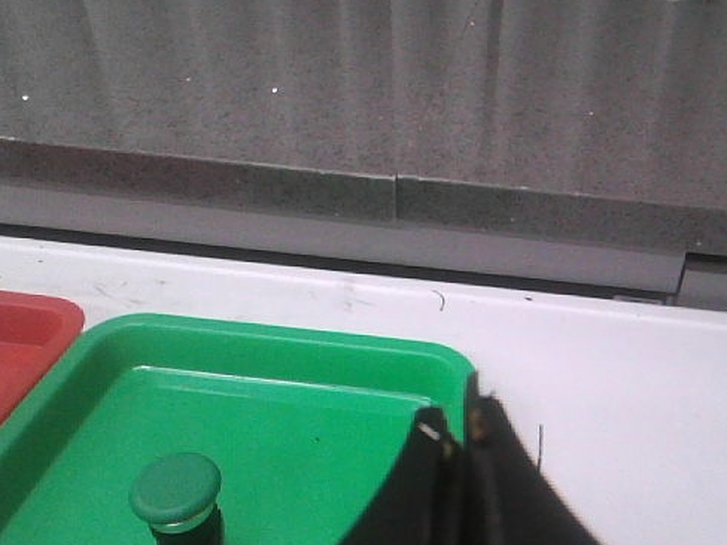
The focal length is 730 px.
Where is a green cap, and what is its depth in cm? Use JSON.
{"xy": [175, 492], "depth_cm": 32.1}
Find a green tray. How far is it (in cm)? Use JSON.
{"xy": [304, 414], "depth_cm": 46.8}
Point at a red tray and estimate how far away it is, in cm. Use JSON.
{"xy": [23, 329], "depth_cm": 51.1}
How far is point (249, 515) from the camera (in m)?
0.402
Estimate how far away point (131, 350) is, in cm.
49.3
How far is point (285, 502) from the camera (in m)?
0.411
